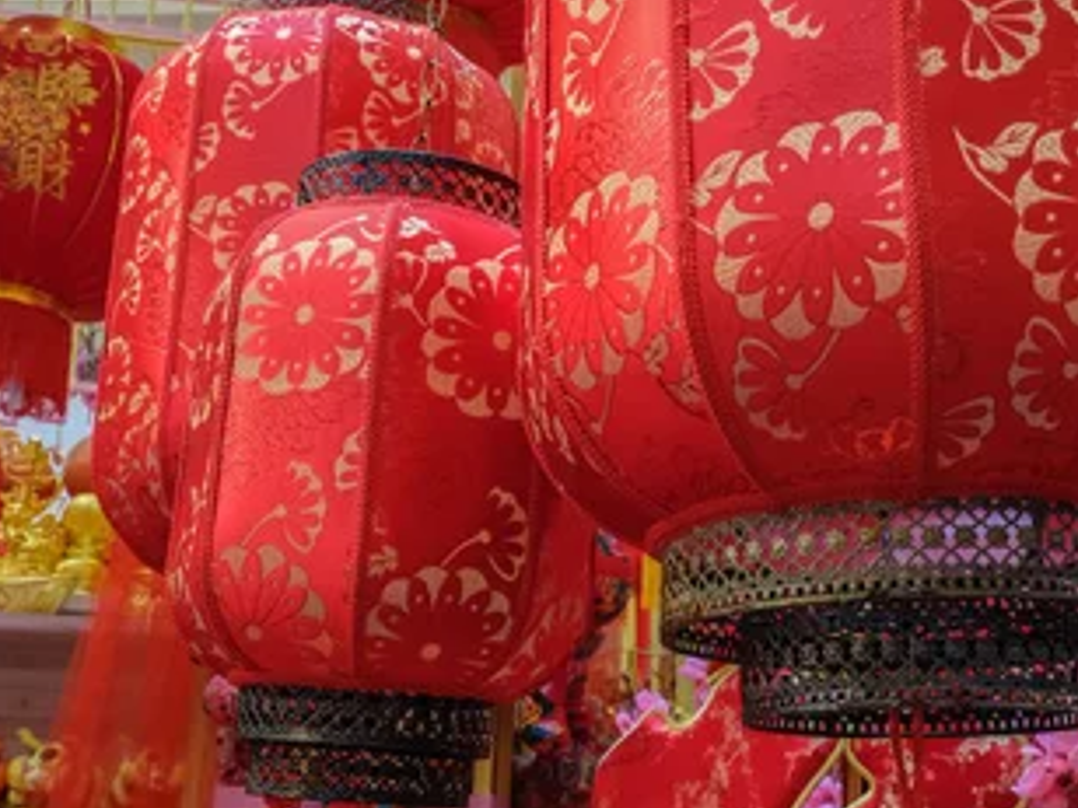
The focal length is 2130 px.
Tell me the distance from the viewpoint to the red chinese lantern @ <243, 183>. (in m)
The red chinese lantern @ <243, 183> sits about 1.729 meters away.
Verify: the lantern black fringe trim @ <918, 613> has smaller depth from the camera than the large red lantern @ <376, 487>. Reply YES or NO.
YES
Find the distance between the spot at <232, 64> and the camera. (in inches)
It's 69.5 inches away.
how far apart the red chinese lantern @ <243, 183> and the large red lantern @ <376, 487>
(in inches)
Best guess: 16.4 inches.
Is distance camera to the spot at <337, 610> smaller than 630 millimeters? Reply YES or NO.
NO
